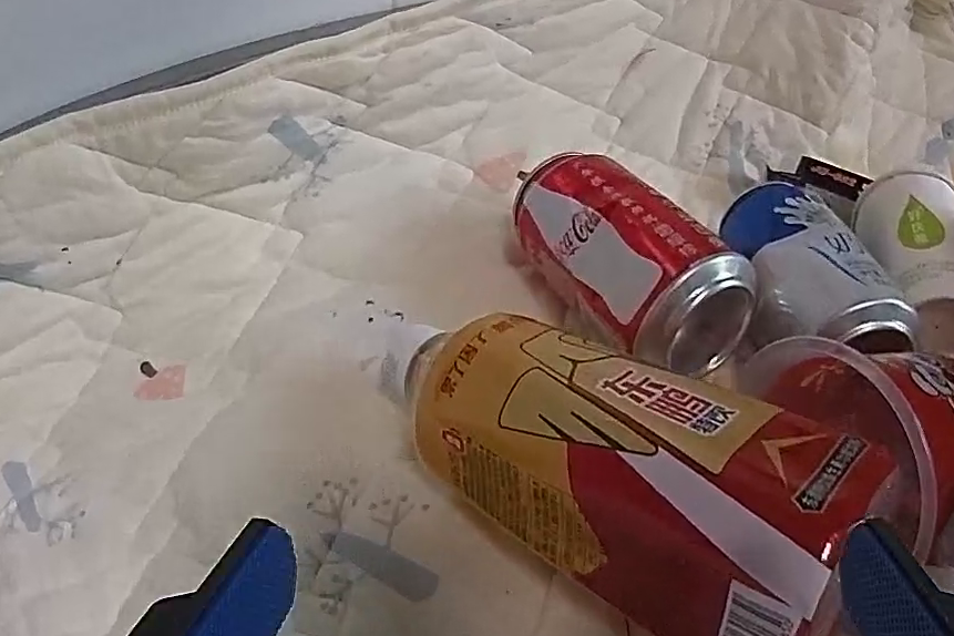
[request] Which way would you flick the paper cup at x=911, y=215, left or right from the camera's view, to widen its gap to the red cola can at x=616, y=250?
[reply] Right
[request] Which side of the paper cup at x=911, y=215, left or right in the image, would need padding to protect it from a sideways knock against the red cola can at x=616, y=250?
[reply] Left
